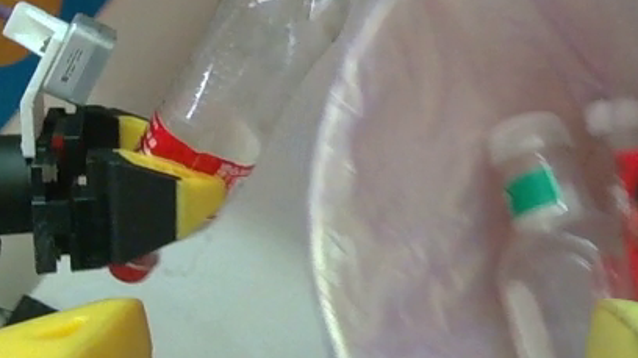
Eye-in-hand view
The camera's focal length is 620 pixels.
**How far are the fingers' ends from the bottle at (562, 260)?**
Approximately 0.197m

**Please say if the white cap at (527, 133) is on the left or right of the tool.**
Right

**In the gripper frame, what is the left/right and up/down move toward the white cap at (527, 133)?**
0.080m to the right; 0.074m down

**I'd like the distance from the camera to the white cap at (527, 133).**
Approximately 0.304m

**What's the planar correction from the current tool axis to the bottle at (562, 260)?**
0.086m to the right; 0.106m down

